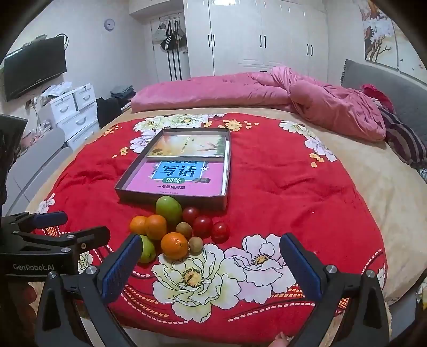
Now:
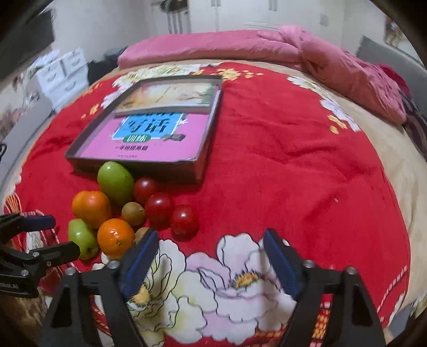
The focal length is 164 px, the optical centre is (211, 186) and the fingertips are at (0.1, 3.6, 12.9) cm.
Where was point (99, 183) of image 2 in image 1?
[156, 210]
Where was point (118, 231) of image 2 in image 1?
[179, 239]
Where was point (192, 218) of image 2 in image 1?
[226, 228]
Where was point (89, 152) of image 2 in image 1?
[135, 187]
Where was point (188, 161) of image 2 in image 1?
[220, 195]
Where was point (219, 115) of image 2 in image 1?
[231, 164]
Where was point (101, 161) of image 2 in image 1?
[151, 195]
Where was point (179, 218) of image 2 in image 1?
[218, 229]
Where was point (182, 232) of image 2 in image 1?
[221, 236]
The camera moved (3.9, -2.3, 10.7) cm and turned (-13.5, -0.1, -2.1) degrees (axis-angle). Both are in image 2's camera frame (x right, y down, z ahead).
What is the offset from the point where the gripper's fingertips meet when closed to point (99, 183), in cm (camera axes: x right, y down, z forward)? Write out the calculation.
Match in image 1: (156, 210)
Lens distortion: too large to triangulate
Depth ≈ 15.6 cm
Right of the camera ≈ -12.9 cm
Down from the camera ≈ -0.3 cm
Offset = (right, down, depth) - fingertips = (-12.9, -0.3, 15.6) - (0.1, 3.6, 12.9) = (-13.0, -3.9, 2.7) cm
If I closed now, would that point be between the fingertips? no
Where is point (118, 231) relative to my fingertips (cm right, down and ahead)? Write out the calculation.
Match in image 1: (179, 239)
Lens distortion: too large to triangulate
Depth ≈ 13.0 cm
Right of the camera ≈ -8.6 cm
Down from the camera ≈ 4.1 cm
Offset = (right, down, depth) - fingertips = (-8.6, 4.1, 13.0) - (0.1, 3.6, 12.9) = (-8.7, 0.5, 0.1) cm
If I closed now, would that point be between the fingertips? no
